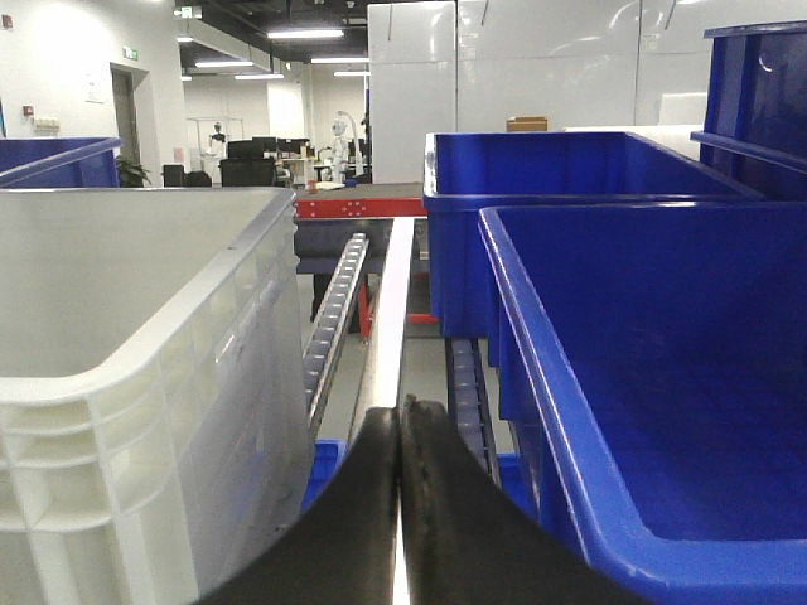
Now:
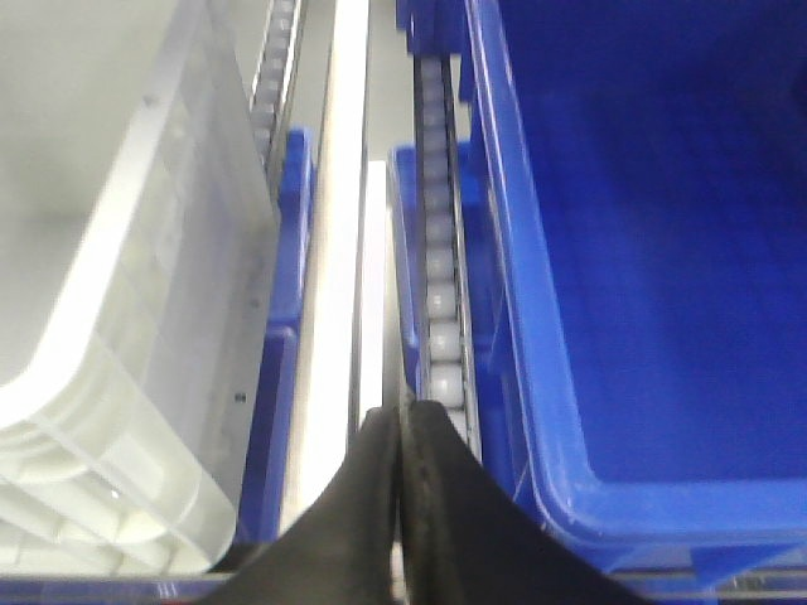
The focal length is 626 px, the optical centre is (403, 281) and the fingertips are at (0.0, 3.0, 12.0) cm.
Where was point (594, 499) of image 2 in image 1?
[657, 555]
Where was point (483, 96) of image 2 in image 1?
[506, 296]
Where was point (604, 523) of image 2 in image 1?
[670, 577]
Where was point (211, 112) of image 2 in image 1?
[272, 296]
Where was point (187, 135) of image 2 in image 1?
[254, 293]
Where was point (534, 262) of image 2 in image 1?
[564, 382]
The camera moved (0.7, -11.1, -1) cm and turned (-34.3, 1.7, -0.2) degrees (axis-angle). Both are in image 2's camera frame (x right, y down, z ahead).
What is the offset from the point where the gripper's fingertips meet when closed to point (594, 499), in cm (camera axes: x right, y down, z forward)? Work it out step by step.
In image 1: (657, 555)
Lens distortion: small
Without the rotation = (657, 555) rotated by (34.3, -1.7, 0.2) degrees = (619, 163)
Disparity in y = 163 - 499 = -336 px
Pixels from centre = 163 - 281 = -118 px
Depth = (focal length · move down - pixels from centre · move ahead) / disparity = (626 · (-11.1) - (-118) · (-1)) / (-336) = (-6948.6 - 118) / (-336) = -7066.6 / (-336) = 21.0 cm
Right of the camera = (x - centre x) · depth / focal length = (594 - 403) · 21.0 / 626 = 6.4 cm
Down from the camera = (y - centre y) · depth / focal length = (499 - 281) · 21.0 / 626 = 7.3 cm
Offset = (right, down, depth) - fingertips = (6.4, 7.3, 21.0) - (0.0, 3.0, 12.0) = (6.4, 4.3, 9.0) cm
Would the fingertips close on that exact spot? no
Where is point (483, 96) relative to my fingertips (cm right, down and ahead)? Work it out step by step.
In image 1: (506, 296)
Lens distortion: small
Without the rotation = (506, 296) rotated by (34.3, -1.7, 0.2) degrees = (505, -123)
Disparity in y = -123 - 96 = -219 px
Pixels from centre = -123 - 281 = -404 px
Depth = (focal length · move down - pixels from centre · move ahead) / disparity = (626 · (-11.1) - (-404) · (-1)) / (-219) = (-6948.6 - 404) / (-219) = -7352.6 / (-219) = 33.6 cm
Right of the camera = (x - centre x) · depth / focal length = (483 - 403) · 33.6 / 626 = 4.3 cm
Down from the camera = (y - centre y) · depth / focal length = (96 - 281) · 33.6 / 626 = -9.9 cm
Offset = (right, down, depth) - fingertips = (4.3, -9.9, 33.6) - (0.0, 3.0, 12.0) = (4.3, -12.9, 21.6) cm
Would the fingertips close on that exact spot? no
